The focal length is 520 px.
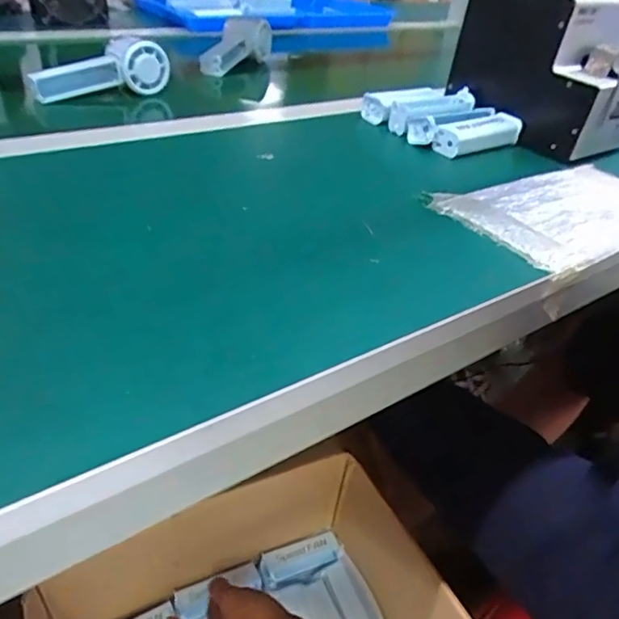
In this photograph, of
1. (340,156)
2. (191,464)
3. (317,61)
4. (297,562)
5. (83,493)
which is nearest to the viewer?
(83,493)

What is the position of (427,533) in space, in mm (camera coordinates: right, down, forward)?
(211, 399, 920)

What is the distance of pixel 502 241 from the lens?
39.5cm

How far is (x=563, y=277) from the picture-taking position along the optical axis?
0.371 m

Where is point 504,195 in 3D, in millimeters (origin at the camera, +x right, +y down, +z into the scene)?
(173, -101, 459)

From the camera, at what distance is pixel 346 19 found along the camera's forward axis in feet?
3.627

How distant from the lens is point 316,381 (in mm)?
265

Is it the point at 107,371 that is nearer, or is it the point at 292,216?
the point at 107,371

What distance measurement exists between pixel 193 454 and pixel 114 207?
11.67 inches

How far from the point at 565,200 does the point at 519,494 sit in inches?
10.75

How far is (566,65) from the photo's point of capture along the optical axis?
529 mm

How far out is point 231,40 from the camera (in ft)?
2.467

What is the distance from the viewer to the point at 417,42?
1239mm

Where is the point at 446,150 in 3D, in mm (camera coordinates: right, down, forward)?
(141, -163, 533)

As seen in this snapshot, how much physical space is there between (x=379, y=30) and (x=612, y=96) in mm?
753

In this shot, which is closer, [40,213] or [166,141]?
[40,213]

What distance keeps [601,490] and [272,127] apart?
0.490 m

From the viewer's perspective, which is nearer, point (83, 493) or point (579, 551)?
point (83, 493)

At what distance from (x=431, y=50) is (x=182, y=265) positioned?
108.9cm

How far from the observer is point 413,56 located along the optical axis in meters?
1.255

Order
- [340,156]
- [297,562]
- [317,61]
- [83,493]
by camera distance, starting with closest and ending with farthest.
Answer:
[83,493] → [340,156] → [297,562] → [317,61]

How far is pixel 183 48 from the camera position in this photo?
942 millimetres

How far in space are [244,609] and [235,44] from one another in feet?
2.358
